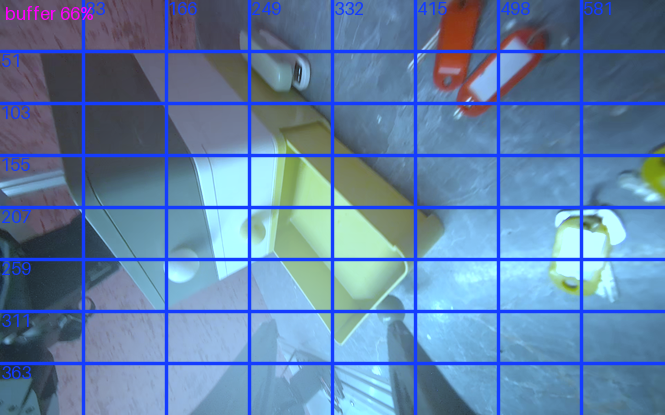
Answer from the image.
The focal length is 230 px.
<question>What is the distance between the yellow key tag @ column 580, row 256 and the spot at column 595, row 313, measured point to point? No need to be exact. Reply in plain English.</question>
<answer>Straight-line distance, the yellow key tag @ column 580, row 256 to the spot at column 595, row 313: 4 centimeters.</answer>
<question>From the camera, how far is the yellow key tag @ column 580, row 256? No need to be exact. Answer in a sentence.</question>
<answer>Along the camera's viewing axis, the yellow key tag @ column 580, row 256 is 14 centimeters out.</answer>
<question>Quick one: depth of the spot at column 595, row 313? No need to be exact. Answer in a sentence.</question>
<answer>The spot at column 595, row 313 appears at a camera distance of 14 centimeters.</answer>
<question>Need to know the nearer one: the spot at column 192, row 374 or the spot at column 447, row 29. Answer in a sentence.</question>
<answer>Between the spot at column 192, row 374 and the spot at column 447, row 29, the lens is nearest to the spot at column 447, row 29.</answer>
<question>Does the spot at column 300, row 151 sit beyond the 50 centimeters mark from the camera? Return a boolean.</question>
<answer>False</answer>
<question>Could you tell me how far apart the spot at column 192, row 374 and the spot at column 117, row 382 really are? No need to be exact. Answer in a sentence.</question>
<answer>The estimated distance from the spot at column 117, row 382 to the spot at column 192, row 374 is 18 centimeters.</answer>
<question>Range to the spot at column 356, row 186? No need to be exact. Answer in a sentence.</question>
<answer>Looking through the camera, the spot at column 356, row 186 is about 21 centimeters away.</answer>
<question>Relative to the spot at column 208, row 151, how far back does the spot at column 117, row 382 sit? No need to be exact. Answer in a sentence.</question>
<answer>Relative to the spot at column 208, row 151, the spot at column 117, row 382 is further back by 44 centimeters.</answer>
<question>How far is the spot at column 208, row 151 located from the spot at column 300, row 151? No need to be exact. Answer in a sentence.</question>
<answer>The straight-line distance between the spot at column 208, row 151 and the spot at column 300, row 151 is 8 centimeters.</answer>
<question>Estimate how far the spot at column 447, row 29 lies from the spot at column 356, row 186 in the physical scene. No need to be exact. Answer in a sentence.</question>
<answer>The 3D distance between the spot at column 356, row 186 and the spot at column 447, row 29 comes to 12 centimeters.</answer>
